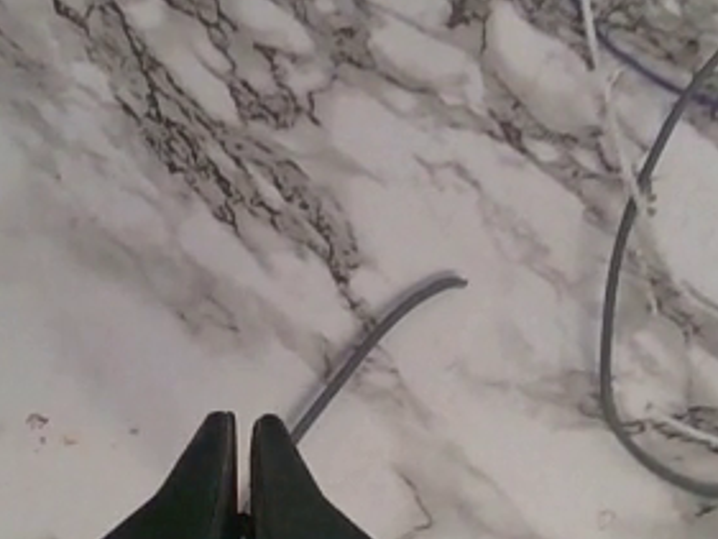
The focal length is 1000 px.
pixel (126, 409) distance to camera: 0.21m
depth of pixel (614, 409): 0.26m
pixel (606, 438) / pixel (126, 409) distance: 0.12m
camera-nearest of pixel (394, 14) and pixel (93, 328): pixel (93, 328)
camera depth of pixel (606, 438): 0.26m
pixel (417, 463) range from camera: 0.24m
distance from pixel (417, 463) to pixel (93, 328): 0.08m
